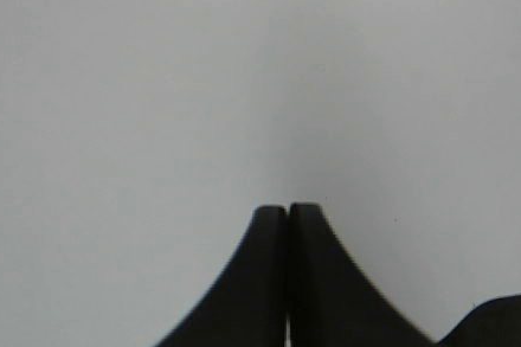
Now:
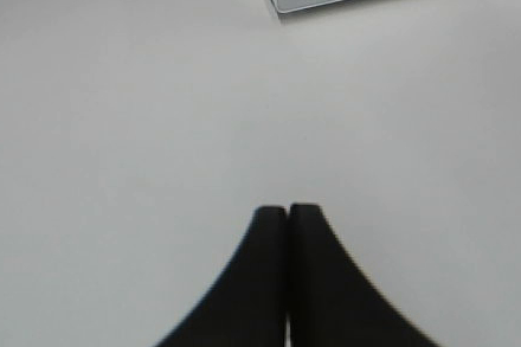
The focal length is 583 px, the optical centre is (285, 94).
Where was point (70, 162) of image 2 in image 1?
[100, 68]
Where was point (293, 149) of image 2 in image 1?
[315, 81]
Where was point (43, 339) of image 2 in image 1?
[83, 237]
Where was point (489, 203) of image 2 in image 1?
[492, 158]
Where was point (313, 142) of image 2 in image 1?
[335, 76]
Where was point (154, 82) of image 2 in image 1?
out of view
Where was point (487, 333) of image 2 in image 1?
[467, 278]
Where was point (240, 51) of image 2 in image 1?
out of view
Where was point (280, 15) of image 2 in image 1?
out of view
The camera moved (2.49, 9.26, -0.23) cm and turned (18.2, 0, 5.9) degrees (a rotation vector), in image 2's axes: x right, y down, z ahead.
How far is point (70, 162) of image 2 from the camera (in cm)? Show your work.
Match in image 1: (100, 68)
Lens distortion: small
Corrected for the turn = (100, 68) rotated by (-18.2, 0, -5.9) degrees = (100, 277)
Shift in y = 277 − 162 = 115 px
Pixels from centre = 277 − 94 = 183 px
Depth = (focal length × move down − pixels from centre × move ahead) ÷ shift = (583 × 9.26 − 183 × (-0.23)) ÷ 115 = (5398.58 − (-42.09)) ÷ 115 = 5440.67 ÷ 115 = 47.3 cm
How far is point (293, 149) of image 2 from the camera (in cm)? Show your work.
Match in image 1: (315, 81)
Lens distortion: small
Corrected for the turn = (315, 81) rotated by (-18.2, 0, -5.9) degrees = (325, 268)
Shift in y = 268 − 149 = 119 px
Pixels from centre = 268 − 94 = 174 px
Depth = (focal length × move down − pixels from centre × move ahead) ÷ shift = (583 × 9.26 − 174 × (-0.23)) ÷ 119 = (5398.58 − (-40.02)) ÷ 119 = 5438.6 ÷ 119 = 45.7 cm
